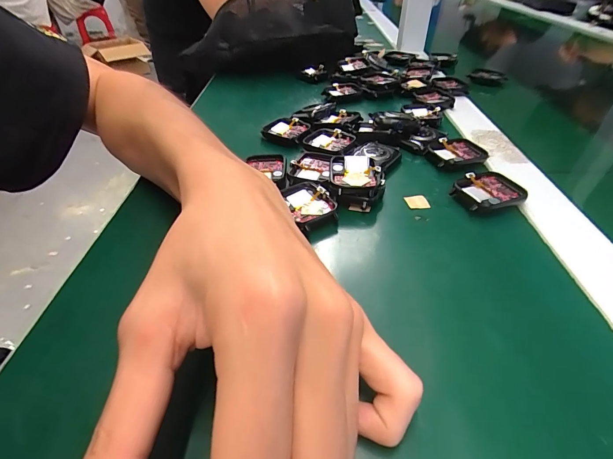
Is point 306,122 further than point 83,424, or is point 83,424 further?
point 306,122

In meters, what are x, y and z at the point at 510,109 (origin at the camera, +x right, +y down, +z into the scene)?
(0.809, -0.477, 1.339)

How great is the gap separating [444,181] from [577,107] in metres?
1.36

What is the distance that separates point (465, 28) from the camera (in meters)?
2.02

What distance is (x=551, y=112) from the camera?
4.198 feet

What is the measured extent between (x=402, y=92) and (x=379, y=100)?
32 millimetres

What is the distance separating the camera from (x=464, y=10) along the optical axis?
5.904 feet

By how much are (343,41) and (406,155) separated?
11.72 inches

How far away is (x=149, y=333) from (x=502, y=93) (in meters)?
1.51

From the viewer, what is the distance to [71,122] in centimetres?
27.9

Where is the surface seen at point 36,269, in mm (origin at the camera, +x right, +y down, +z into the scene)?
(-975, 145, 1216)

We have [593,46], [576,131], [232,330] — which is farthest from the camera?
[576,131]

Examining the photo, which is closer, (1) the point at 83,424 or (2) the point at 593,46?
(1) the point at 83,424

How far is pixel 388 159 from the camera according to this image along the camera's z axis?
28.2 centimetres

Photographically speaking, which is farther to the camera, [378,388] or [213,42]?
[213,42]

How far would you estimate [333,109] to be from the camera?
0.36m

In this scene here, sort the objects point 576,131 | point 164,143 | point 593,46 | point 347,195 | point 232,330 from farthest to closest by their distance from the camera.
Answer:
point 576,131 → point 593,46 → point 347,195 → point 164,143 → point 232,330

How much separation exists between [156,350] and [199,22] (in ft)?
2.99

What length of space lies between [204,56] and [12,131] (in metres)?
0.33

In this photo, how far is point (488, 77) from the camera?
1.500ft

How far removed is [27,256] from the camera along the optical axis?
4.196 ft

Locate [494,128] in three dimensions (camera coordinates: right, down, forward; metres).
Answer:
(0.190, -0.103, 0.340)

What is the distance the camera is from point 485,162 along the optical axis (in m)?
0.28
